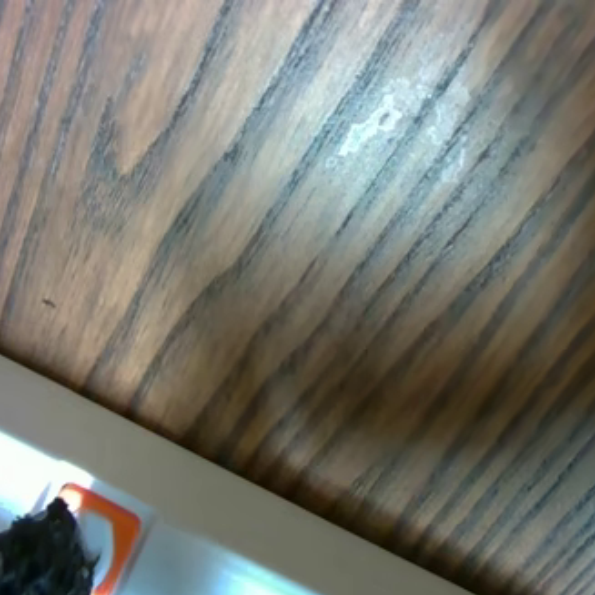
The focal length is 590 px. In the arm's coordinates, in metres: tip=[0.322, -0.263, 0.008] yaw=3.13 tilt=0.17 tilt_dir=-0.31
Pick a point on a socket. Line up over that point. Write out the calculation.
Socket: pixel (230, 544)
Spot straight below the gripper: (402, 477)
Offset right in the image ≈ -0.027 m
Offset up in the image ≈ -0.004 m
Image right, in the arm's axes = (cos(yaw), sin(yaw)) = (cos(3.13), sin(3.13)) = (-1.000, 0.012)
Image up, in the arm's axes = (-sin(yaw), cos(yaw)) = (-0.012, -1.000)
Move = offset right · image right + offset up · image up = -0.027 · (-1.000, 0.012) + (-0.004) · (-0.012, -1.000) = (0.027, 0.004) m
Goal = tip + move = (0.322, -0.263) + (0.027, 0.004) = (0.349, -0.259) m
Distance to move = √(0.027² + 0.004²) = 0.027 m
Already lined up (within 0.02 m)? 0.027 ≥ 0.02, so no
